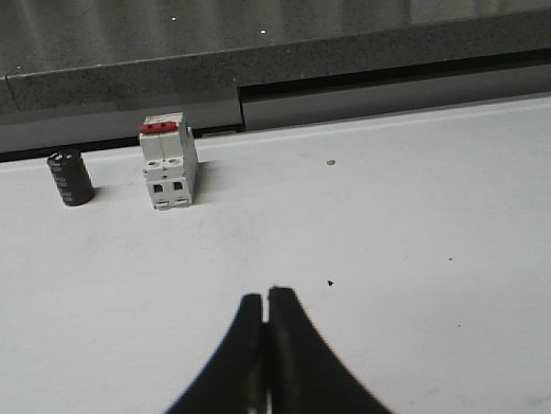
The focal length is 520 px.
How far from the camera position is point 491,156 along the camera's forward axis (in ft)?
1.562

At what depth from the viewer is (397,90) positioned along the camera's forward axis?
1.854 feet

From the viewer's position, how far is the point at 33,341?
348 millimetres

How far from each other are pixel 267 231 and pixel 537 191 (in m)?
0.219

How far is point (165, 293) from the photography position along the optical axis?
37.3 cm

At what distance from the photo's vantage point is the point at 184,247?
0.416m

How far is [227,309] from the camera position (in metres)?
0.353

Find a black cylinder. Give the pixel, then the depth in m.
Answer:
[69, 178], 0.470 m

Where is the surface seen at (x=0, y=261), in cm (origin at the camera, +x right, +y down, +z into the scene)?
(-22.6, 4.4, 42.8)

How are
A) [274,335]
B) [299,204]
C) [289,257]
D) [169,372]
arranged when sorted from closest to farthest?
[274,335] < [169,372] < [289,257] < [299,204]

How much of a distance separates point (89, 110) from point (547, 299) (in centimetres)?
46.0

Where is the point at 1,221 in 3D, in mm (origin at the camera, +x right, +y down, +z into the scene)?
(-253, 14, 479)

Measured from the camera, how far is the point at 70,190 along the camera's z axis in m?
0.476

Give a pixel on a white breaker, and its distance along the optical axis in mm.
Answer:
[168, 163], 444 mm

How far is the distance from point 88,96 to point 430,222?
14.12 inches

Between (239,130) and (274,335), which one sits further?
(239,130)

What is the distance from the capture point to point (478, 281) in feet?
1.145

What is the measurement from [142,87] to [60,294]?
0.773 ft
